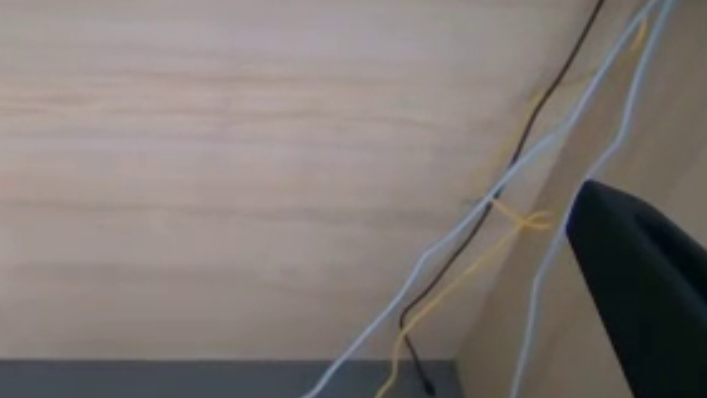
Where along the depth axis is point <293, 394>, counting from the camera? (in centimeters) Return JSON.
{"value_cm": 121.8}
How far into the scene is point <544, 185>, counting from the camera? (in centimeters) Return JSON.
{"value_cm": 108.5}
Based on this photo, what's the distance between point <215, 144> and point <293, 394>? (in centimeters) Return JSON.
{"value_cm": 44.0}
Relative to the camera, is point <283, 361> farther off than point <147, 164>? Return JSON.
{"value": true}
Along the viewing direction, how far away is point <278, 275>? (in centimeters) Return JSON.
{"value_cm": 112.8}
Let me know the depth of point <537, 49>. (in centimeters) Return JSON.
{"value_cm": 95.3}
